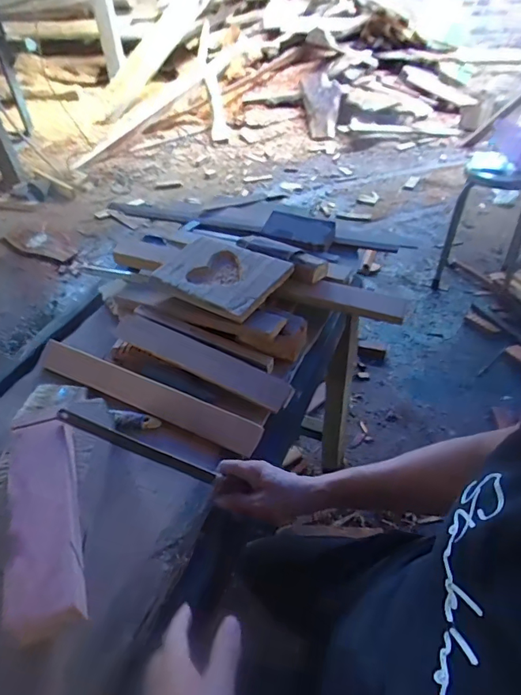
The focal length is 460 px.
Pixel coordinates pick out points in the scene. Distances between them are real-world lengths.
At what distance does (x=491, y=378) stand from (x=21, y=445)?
5.083 ft

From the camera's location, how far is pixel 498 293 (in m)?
1.891

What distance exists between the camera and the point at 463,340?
1.758 meters

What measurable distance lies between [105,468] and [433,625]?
453 mm

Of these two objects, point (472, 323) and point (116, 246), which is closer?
point (472, 323)

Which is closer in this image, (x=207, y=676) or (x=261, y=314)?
(x=207, y=676)

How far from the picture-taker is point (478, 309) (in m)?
1.882

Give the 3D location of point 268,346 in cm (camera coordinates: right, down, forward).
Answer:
(1.2, -0.2, 74.1)

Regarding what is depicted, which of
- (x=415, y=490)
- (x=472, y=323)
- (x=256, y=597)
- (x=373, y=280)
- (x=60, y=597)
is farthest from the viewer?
(x=373, y=280)

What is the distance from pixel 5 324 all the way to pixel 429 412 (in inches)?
70.32

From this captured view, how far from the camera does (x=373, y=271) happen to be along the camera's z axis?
215.2cm

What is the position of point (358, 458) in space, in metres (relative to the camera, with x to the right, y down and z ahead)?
(0.297, 0.337, 1.404)

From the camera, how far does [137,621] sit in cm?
49.3

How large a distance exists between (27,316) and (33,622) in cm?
191.5

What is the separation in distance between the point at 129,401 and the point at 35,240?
217.2 cm

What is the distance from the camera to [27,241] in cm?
253.5

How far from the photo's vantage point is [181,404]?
683 millimetres

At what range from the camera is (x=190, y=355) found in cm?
74.4

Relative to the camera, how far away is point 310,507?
21.33 inches

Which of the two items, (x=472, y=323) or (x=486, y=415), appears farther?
(x=472, y=323)

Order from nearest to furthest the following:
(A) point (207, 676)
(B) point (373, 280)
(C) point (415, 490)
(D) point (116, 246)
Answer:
(A) point (207, 676) < (C) point (415, 490) < (B) point (373, 280) < (D) point (116, 246)

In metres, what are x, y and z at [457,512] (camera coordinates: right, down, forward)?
(0.138, 0.115, 0.322)

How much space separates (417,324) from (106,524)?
157.5 centimetres
